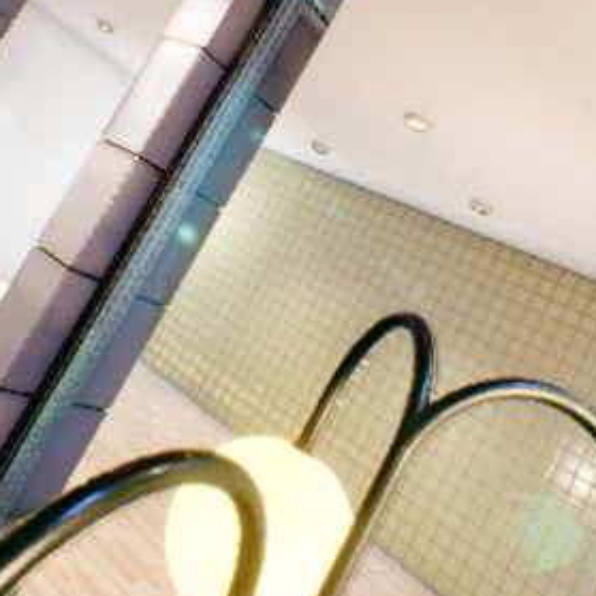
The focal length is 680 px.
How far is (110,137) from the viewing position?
3.09m

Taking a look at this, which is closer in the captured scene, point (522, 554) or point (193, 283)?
point (522, 554)

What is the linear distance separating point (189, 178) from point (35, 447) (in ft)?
4.48

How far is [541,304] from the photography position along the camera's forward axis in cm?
932

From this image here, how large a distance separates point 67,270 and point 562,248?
6915mm

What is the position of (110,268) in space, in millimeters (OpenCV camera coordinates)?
(-850, -157, 3115)

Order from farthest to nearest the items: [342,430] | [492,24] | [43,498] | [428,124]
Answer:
[342,430] > [428,124] > [492,24] > [43,498]

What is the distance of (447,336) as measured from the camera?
32.3ft

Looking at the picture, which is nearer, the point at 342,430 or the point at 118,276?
the point at 118,276

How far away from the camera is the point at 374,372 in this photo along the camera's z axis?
10257 mm

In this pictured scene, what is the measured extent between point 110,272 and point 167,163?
556mm

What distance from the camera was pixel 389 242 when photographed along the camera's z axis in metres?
10.7

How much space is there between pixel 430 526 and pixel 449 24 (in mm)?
6927

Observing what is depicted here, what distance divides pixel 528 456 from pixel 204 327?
5598 mm

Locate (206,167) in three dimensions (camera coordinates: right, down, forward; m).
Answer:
(-0.45, -0.66, 3.29)

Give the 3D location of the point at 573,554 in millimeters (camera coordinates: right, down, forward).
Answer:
(3194, 2865, 8524)

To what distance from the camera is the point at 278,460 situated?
108 cm

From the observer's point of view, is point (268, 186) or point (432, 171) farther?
point (268, 186)

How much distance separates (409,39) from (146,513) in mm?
4712

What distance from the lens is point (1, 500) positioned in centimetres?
316

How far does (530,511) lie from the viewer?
885cm

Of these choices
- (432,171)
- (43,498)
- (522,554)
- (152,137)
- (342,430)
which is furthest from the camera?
(342,430)

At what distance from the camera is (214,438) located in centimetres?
1020
